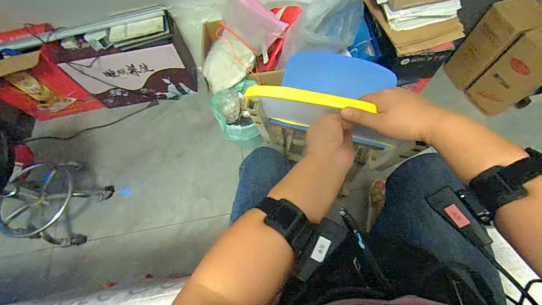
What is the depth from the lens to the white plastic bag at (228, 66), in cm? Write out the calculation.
Opposite edges: (250, 49), (212, 92)
Real size across the view ≈ 22.3 cm
Size in the image = √((250 - 212)² + (92 - 49)²) = 57 px
Focal length ≈ 250 px
Distance = focal length · real size / size in the image = 250 · 22.3 / 57 = 97.8 cm
